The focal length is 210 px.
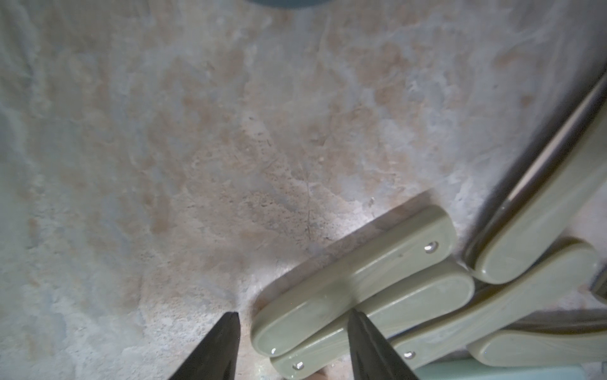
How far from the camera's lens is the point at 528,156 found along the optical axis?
7.7 centimetres

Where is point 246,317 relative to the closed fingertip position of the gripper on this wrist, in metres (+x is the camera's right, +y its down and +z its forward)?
(-0.023, 0.001, 0.003)

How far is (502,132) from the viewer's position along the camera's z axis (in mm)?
73

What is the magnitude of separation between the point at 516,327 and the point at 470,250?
0.057 m

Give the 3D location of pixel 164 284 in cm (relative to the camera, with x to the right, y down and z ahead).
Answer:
(-5.6, 3.4, 9.1)

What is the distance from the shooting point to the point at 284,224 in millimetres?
83

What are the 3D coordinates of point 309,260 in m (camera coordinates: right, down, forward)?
(0.005, 0.024, 0.088)

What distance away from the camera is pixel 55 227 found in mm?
80

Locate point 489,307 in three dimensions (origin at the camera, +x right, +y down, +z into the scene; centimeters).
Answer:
(8.8, 4.6, 9.6)

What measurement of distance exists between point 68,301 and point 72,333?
1.9 cm

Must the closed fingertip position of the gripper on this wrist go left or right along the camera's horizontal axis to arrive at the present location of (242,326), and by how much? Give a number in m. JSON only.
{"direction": "left", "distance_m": 0.025}

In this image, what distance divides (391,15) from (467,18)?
22mm

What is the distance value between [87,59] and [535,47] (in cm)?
13.5

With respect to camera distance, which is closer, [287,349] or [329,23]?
[329,23]

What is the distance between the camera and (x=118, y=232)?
0.082 meters

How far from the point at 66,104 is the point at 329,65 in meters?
0.083

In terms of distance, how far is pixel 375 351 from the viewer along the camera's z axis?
67 millimetres

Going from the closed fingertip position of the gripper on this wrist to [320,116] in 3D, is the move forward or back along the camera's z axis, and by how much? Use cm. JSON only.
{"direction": "back", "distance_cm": 2.5}

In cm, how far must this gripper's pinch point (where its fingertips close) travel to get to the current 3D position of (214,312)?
3.8

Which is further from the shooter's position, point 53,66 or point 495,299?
point 495,299

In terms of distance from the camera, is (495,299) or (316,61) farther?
(495,299)

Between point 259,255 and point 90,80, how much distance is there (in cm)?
7.6

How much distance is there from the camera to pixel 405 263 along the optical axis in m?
0.084

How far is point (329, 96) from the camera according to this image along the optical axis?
0.068 meters

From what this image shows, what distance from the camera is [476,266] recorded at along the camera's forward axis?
0.292ft
